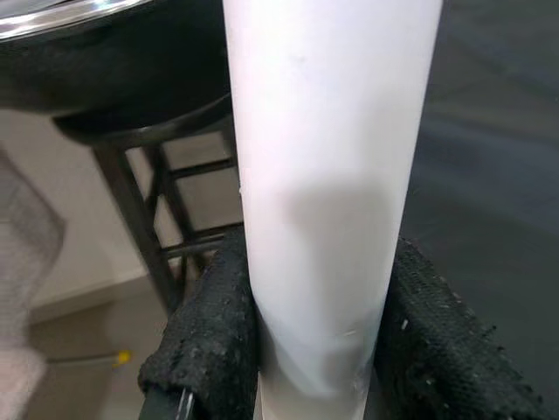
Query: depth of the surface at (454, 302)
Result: approximately 0.063 m
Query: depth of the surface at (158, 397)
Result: approximately 0.053 m
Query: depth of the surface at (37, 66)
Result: approximately 0.250 m
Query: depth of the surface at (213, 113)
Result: approximately 0.360 m
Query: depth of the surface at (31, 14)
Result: approximately 0.221 m
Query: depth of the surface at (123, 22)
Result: approximately 0.240 m
